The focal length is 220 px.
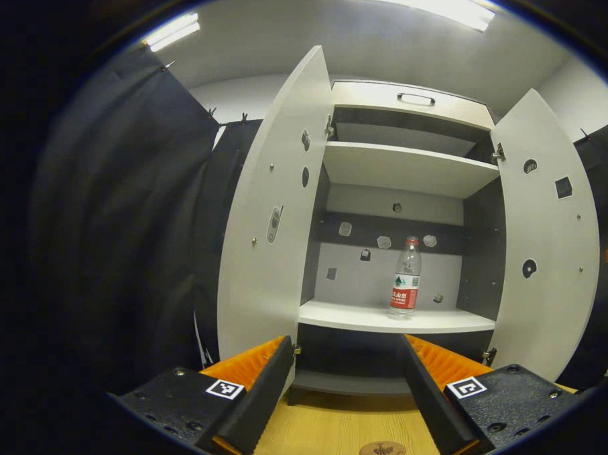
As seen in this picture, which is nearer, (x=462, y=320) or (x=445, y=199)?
(x=462, y=320)

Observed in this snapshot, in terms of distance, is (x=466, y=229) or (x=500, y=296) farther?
(x=466, y=229)

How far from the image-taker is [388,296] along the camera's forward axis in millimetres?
616

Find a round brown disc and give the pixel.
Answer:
(383,451)

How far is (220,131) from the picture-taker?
1.133 metres

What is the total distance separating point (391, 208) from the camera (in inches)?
26.32

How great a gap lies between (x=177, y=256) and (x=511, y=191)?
3.837 ft

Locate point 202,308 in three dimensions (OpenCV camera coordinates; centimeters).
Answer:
(-49.8, 41.9, 87.0)

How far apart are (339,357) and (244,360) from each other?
577 millimetres

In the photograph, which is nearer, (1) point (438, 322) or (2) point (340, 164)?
(1) point (438, 322)

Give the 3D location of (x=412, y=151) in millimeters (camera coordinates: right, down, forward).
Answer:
(250, -212, 436)

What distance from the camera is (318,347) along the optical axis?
1.980 ft

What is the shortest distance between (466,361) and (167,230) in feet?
3.182

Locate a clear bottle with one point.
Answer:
[406, 278]

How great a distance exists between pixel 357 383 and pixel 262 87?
2.351m

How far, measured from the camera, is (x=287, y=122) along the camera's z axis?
0.254m

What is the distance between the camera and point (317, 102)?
0.356 metres

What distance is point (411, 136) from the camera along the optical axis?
1.847 feet

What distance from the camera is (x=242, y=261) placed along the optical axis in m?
0.207
